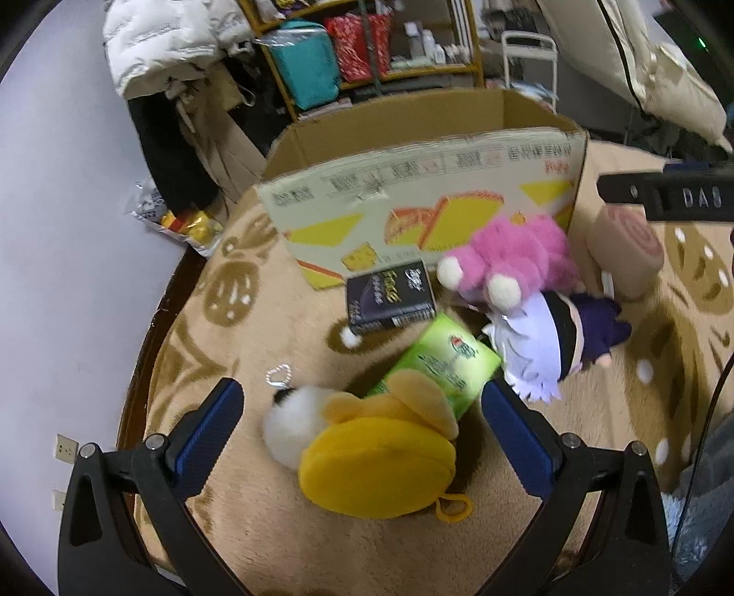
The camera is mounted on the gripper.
Input: Verify: width of the dark pack @ (390, 298) > 0.05 m? Answer yes or no.
Output: Yes.
Input: I'd like to know which is nearer the camera: the yellow plush @ (381, 463) or the purple-and-white doll @ (560, 344).
Output: From the camera's viewpoint, the closer of the yellow plush @ (381, 463) and the purple-and-white doll @ (560, 344) is the yellow plush.
Input: As seen in the photo, which lies farther from the camera: the pink plush @ (509, 257) or the open cardboard box @ (413, 197)?
Output: For the pink plush @ (509, 257) versus the open cardboard box @ (413, 197), the deeper object is the open cardboard box.
Input: closer to camera: the green pack @ (441, 367) or the dark pack @ (390, 298)?
Output: Of the dark pack @ (390, 298) and the green pack @ (441, 367), the one nearer the lens is the green pack.
Input: The white fluffy keychain @ (287, 424) vs the bag @ (184, 220), which is nearer the lens?
Output: Of the white fluffy keychain @ (287, 424) and the bag @ (184, 220), the camera is closer to the white fluffy keychain.
